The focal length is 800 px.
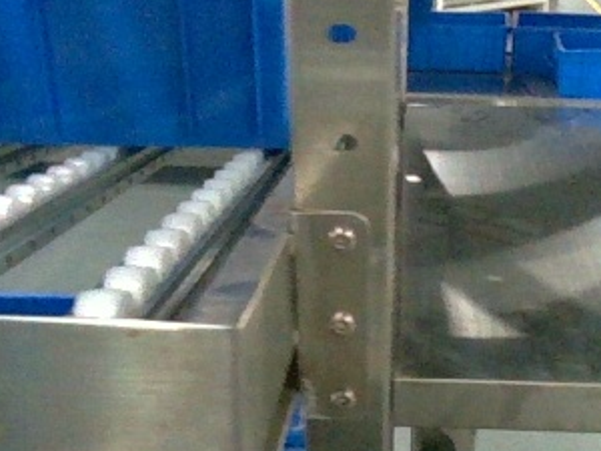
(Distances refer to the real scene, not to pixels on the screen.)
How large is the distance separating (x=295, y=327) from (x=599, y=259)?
31.8 cm

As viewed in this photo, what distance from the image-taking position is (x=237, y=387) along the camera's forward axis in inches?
11.64

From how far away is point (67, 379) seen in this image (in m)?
0.301

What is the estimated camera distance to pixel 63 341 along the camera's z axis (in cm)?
29.9

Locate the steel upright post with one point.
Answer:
[343, 235]

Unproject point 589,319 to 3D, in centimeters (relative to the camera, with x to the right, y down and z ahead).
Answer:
(20.2, 6.5, 54.6)

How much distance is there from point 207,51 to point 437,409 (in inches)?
16.21

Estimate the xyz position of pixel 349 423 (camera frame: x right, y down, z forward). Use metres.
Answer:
(0.028, 0.115, 0.457)

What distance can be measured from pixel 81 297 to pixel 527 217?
45.0 cm

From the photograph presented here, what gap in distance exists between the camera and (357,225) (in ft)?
1.316

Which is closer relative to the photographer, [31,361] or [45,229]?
[31,361]

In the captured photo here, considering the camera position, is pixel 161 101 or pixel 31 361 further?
pixel 161 101

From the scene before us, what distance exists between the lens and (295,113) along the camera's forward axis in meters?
0.383

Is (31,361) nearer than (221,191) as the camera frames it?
Yes

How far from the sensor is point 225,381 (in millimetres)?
293

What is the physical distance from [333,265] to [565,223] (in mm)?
366

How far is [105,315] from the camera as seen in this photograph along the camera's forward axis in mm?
381

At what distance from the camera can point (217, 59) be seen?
0.752 meters
